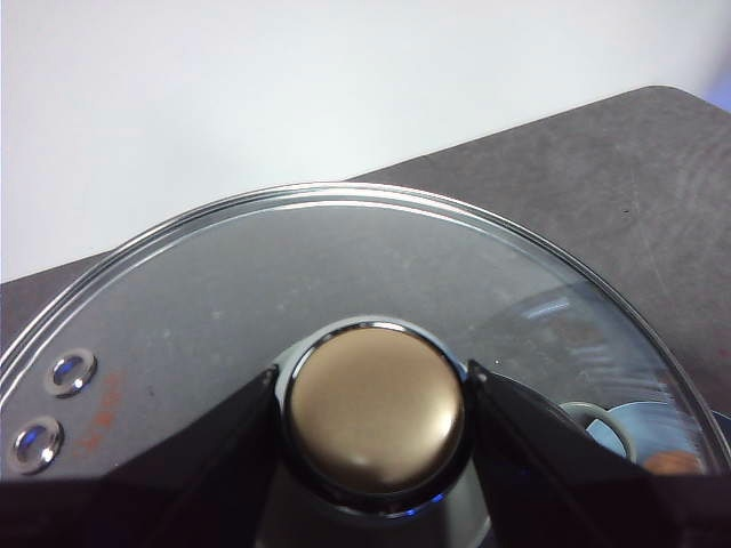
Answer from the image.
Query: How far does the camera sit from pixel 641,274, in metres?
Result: 0.696
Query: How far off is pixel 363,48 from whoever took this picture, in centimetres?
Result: 75.3
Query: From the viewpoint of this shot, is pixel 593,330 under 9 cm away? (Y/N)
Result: N
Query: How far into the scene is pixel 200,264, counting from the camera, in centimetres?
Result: 20.7
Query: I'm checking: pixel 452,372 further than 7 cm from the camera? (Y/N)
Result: Y
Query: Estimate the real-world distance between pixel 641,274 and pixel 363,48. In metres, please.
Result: 0.498
